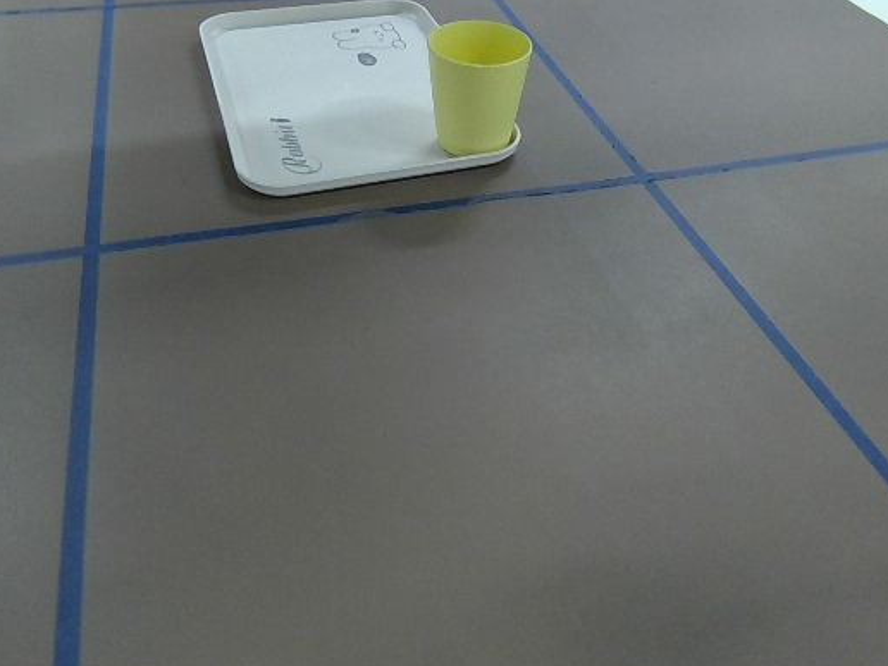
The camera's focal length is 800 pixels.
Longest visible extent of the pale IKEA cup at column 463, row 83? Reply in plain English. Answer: The physical length of the pale IKEA cup at column 463, row 83 comes to roughly 10.0cm.
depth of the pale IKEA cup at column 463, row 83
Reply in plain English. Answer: The pale IKEA cup at column 463, row 83 sits 57.1cm from the camera.
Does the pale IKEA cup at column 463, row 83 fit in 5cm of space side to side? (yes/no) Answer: No
